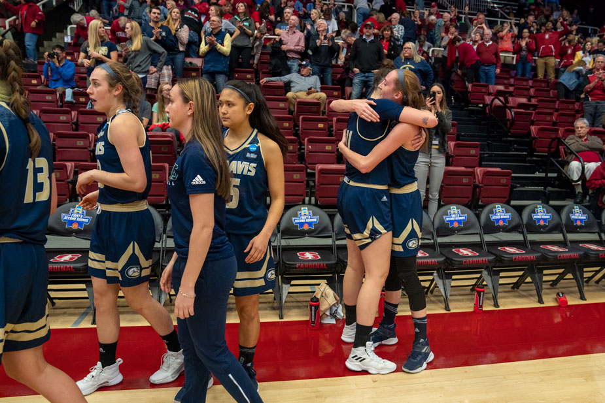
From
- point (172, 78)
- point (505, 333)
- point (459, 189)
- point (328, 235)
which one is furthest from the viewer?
point (172, 78)

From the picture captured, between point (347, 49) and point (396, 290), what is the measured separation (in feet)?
24.3

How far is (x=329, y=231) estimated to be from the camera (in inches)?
164

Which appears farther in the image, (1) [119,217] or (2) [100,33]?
(2) [100,33]

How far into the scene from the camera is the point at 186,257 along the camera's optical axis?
6.04 feet

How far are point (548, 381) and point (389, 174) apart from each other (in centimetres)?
160

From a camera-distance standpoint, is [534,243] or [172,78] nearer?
[534,243]

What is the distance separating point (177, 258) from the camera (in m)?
1.92

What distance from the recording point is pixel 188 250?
6.00 ft

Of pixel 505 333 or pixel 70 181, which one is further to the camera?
pixel 70 181

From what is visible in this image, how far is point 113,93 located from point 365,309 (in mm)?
1882

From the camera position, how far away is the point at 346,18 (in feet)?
38.9

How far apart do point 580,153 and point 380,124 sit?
18.2ft

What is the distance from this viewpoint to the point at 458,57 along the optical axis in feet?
33.3

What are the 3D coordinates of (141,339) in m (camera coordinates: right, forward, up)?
(-1.14, 3.17, -0.98)

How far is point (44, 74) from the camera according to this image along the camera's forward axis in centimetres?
786

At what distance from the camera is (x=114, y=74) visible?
2336 mm

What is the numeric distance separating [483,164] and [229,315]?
220 inches

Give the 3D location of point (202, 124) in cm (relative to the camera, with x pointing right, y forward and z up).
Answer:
(-41, 184, 32)

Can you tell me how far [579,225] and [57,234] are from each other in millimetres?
5111

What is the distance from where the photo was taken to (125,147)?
2.25 metres

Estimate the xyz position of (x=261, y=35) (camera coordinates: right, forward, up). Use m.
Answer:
(-0.75, 8.23, 3.04)

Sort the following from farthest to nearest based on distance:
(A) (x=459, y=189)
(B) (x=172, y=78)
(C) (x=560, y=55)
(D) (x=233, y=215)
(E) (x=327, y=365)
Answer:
(C) (x=560, y=55), (B) (x=172, y=78), (A) (x=459, y=189), (E) (x=327, y=365), (D) (x=233, y=215)
